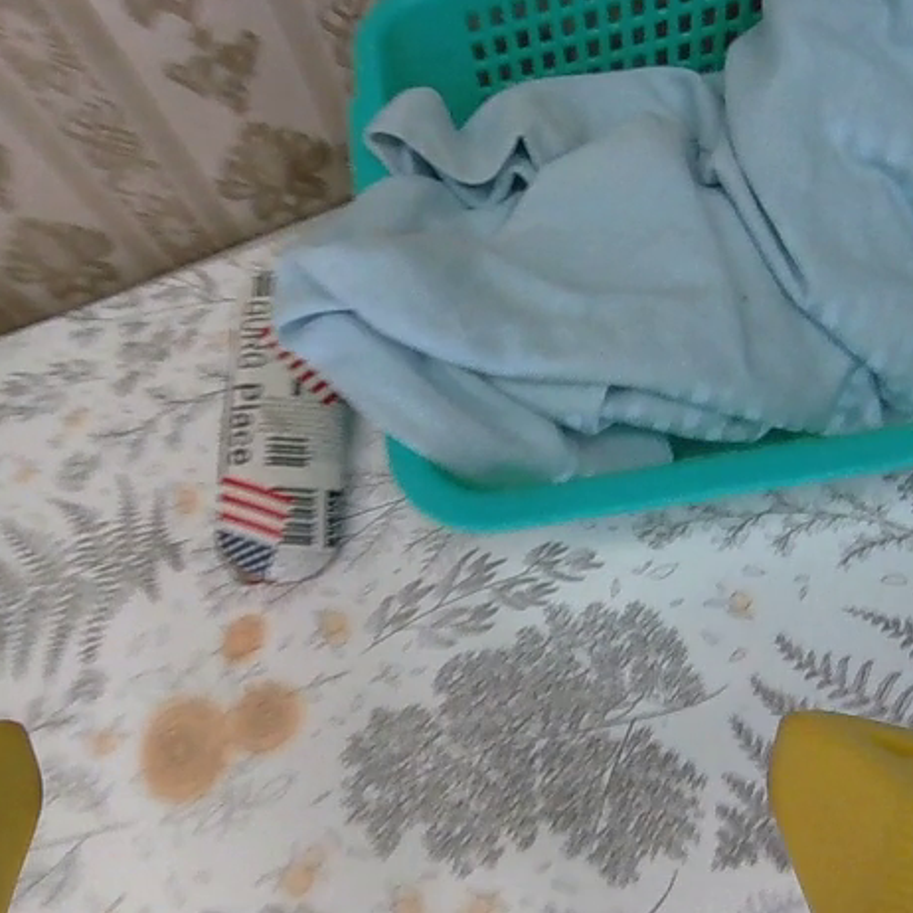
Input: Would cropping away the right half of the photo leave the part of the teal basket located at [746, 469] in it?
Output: no
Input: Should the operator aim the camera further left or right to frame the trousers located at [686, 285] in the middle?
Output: right
